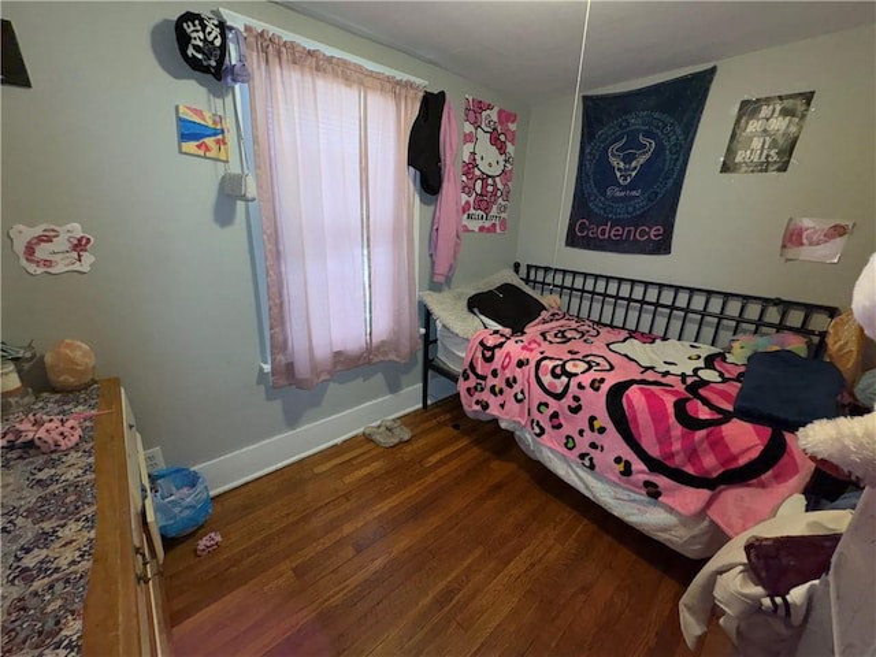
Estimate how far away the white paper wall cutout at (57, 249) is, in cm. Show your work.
Opposite edges: (11, 243), (94, 241)
Real size ~ 29.7 cm
Apparent size = sqrt((94 - 11)**2 + (243 - 241)**2) = 83 px
Focal length ~ 330 px
Distance from the camera = focal length * real size / apparent size = 330 * 29.7 / 83 = 118.1 cm
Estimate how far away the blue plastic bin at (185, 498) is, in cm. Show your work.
Opposite edges: (179, 467), (179, 538)
Real size ~ 31.9 cm
Apparent size = 538 - 467 = 71 px
Distance from the camera = focal length * real size / apparent size = 330 * 31.9 / 71 = 148.3 cm
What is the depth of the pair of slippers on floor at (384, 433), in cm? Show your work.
Opposite edges: (369, 439), (406, 426)
Real size ~ 26.6 cm
Apparent size = sqrt((406 - 369)**2 + (439 - 426)**2) = 39 px
Distance from the camera = focal length * real size / apparent size = 330 * 26.6 / 39 = 225.1 cm
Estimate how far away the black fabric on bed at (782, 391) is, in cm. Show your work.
Opposite edges: (738, 390), (845, 390)
Real size ~ 37.7 cm
Apparent size = 845 - 738 = 107 px
Distance from the camera = focal length * real size / apparent size = 330 * 37.7 / 107 = 116.3 cm
